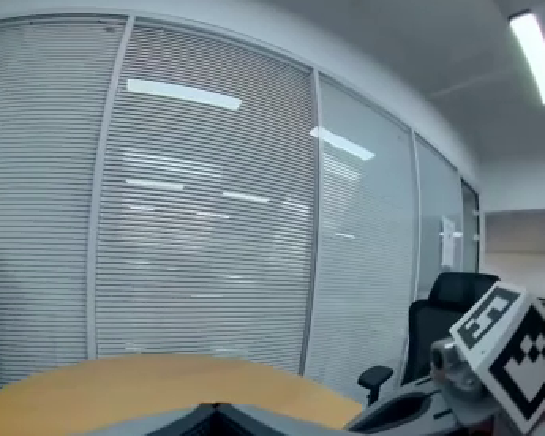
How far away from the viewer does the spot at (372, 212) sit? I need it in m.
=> ~1.667 m
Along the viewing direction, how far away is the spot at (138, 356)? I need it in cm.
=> ~68.3 cm
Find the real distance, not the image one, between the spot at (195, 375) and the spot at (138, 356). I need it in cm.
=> ~26.7 cm
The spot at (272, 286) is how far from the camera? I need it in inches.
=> ~46.3 in
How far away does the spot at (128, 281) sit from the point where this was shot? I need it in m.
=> ~0.825 m
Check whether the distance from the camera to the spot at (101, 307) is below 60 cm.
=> no
